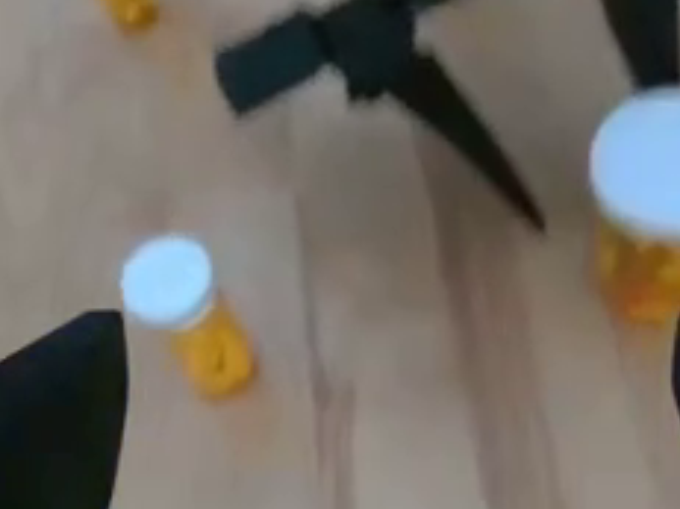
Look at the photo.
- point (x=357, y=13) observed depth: 28.0cm
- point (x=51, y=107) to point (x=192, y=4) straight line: 7.4cm
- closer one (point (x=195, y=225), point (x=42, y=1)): point (x=195, y=225)
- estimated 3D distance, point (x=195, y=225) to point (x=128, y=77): 8.2cm
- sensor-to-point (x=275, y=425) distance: 30.1cm
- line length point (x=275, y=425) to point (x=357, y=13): 12.9cm
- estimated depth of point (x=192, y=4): 39.9cm
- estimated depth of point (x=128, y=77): 38.5cm
